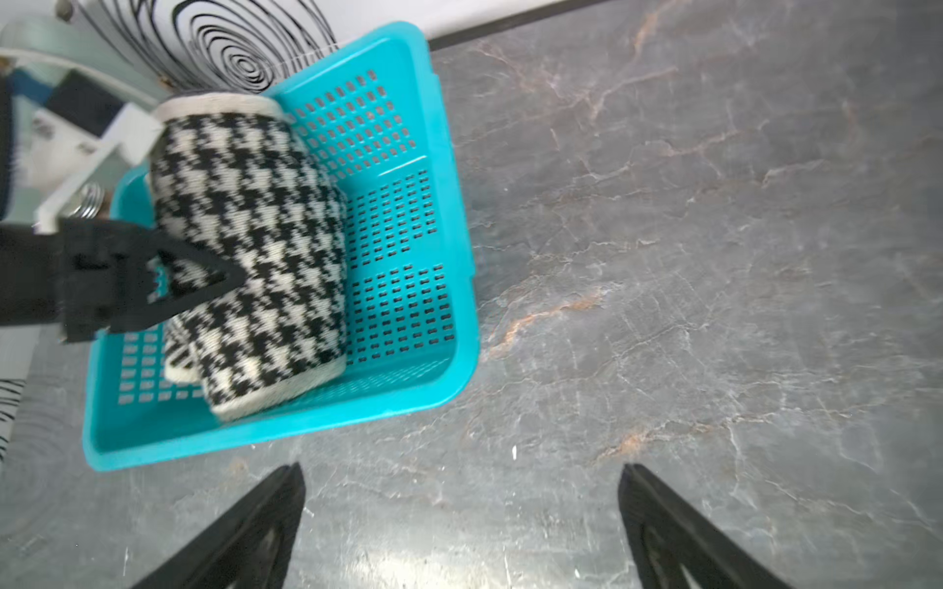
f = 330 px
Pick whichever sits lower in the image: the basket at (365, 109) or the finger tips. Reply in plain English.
In the image, the finger tips appear lower than the basket at (365, 109).
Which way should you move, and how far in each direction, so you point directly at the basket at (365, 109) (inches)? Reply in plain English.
3.6 in to the left and 3.7 in up in the gripper's own frame.
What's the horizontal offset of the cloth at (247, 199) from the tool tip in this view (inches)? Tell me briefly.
6.8 in to the left, roughly.
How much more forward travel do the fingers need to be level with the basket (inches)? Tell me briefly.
Estimated 10.7 in.
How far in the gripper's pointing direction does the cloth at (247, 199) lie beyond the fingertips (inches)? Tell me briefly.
Still 7.9 in.
